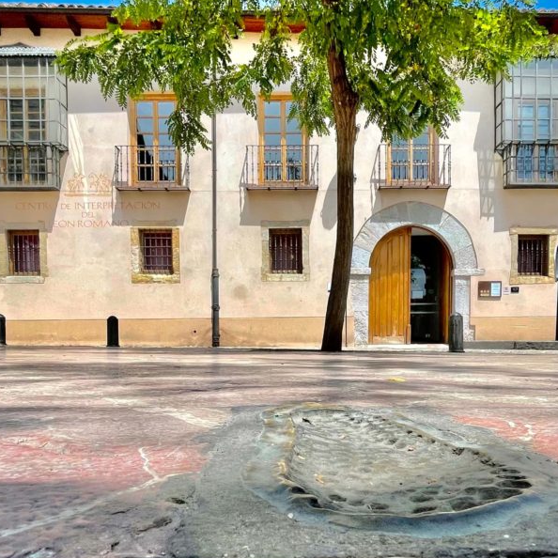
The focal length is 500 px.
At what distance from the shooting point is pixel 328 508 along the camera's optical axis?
0.97 metres

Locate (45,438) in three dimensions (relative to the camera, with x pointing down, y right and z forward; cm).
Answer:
(45, -67, 145)

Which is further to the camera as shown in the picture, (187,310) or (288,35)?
(187,310)

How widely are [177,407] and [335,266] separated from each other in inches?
250

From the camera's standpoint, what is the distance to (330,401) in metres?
2.17

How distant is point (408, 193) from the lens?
1297 centimetres

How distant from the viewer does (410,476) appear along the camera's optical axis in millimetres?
1223

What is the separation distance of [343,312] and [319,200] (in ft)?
16.3

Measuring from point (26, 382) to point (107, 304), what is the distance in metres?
10.8

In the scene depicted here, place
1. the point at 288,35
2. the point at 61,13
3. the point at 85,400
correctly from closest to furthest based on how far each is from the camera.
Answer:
the point at 85,400 → the point at 288,35 → the point at 61,13

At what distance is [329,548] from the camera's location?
813 mm

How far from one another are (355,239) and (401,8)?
7.50m

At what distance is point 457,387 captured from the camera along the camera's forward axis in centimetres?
268

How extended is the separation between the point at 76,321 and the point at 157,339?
2.13 meters

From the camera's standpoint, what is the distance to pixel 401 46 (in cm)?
591

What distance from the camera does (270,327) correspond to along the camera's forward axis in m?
12.9

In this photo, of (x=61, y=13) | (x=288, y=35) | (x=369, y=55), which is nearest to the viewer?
(x=369, y=55)

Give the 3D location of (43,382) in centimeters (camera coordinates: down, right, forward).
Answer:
(54, -122, 263)

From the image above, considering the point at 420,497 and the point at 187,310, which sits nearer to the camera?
the point at 420,497

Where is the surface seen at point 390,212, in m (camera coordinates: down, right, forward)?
(-1.73, 2.90, 13.05)

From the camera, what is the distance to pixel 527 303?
12.9m

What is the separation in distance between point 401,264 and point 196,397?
12.0 meters
